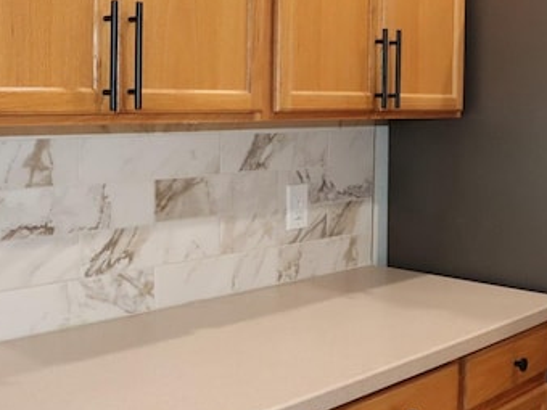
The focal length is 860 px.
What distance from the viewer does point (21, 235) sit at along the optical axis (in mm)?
1736

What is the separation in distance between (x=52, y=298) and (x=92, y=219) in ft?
0.60

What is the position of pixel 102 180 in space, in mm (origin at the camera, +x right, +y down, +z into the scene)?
(-368, -53, 1867)

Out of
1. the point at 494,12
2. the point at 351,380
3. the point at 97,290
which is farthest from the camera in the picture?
the point at 494,12

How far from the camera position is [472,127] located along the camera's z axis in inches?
90.9

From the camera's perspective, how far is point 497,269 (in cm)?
229

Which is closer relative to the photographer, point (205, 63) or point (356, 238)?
point (205, 63)

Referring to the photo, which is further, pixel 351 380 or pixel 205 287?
pixel 205 287

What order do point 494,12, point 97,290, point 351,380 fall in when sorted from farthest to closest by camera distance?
point 494,12
point 97,290
point 351,380

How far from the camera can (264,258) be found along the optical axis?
88.3 inches

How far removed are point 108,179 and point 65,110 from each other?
1.50ft

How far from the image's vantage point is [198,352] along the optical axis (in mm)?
1672

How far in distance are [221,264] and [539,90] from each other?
3.01 ft

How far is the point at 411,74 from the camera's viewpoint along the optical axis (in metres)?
2.10

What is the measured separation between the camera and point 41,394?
144 centimetres

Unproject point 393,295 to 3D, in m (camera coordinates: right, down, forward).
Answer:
(0.30, 0.23, 2.18)

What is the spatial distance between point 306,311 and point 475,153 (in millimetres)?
673

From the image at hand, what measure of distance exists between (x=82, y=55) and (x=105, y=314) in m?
0.67

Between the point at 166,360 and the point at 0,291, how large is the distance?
368 mm

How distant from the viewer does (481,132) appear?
2.29 metres

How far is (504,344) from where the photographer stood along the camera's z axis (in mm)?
1951

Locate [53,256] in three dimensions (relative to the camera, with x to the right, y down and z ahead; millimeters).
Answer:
(-450, 105, 1794)
